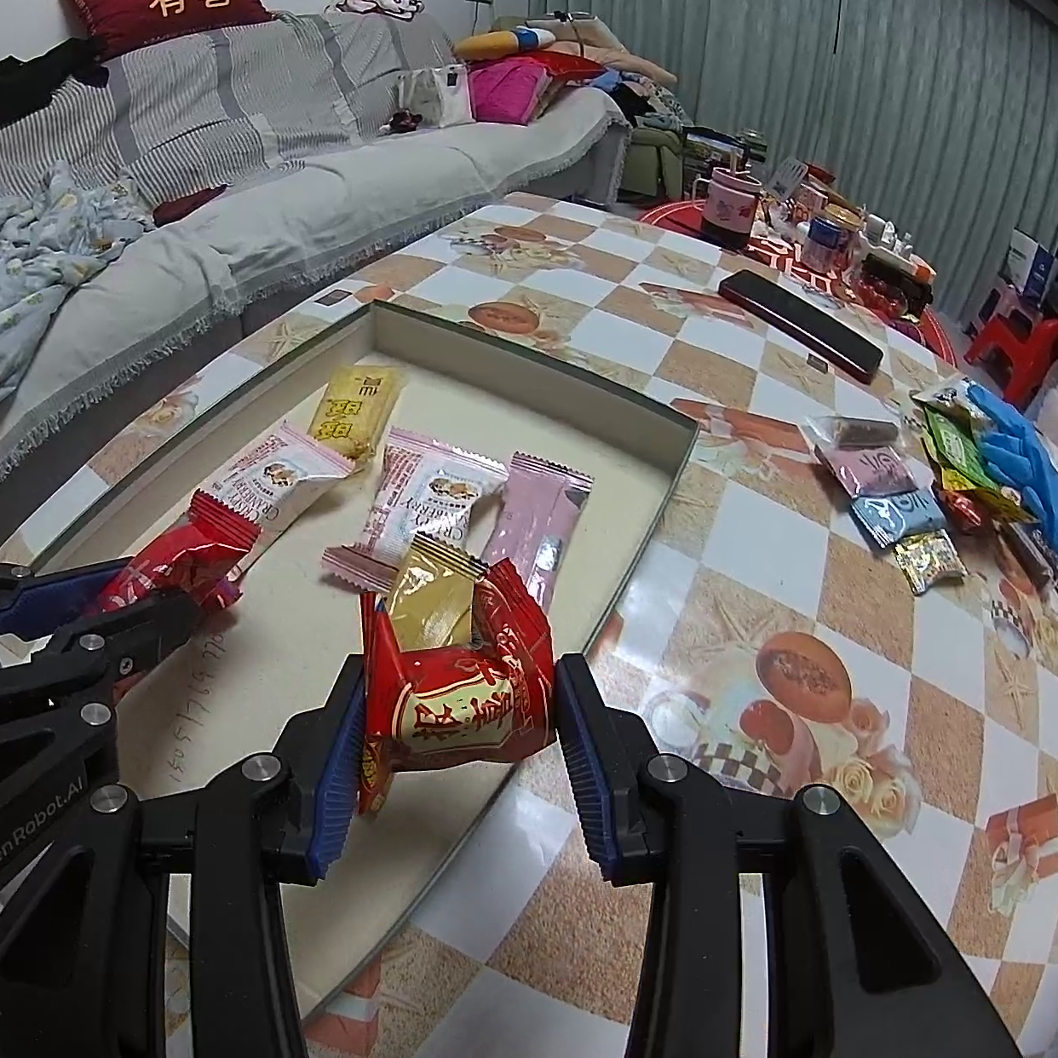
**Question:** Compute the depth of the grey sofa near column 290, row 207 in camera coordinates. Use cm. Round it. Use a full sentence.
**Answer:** The grey sofa near column 290, row 207 appears at a camera distance of 89 centimeters.

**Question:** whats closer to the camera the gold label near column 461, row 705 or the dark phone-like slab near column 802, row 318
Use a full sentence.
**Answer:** Measured from the camera, the closer of the gold label near column 461, row 705 and the dark phone-like slab near column 802, row 318 is the gold label.

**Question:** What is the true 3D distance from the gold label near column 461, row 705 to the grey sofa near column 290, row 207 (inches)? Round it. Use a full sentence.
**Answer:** The actual distance between the gold label near column 461, row 705 and the grey sofa near column 290, row 207 is close to 44 inches.

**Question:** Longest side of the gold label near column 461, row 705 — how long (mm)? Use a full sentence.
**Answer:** The overall length of the gold label near column 461, row 705 works out to 22 millimeters.

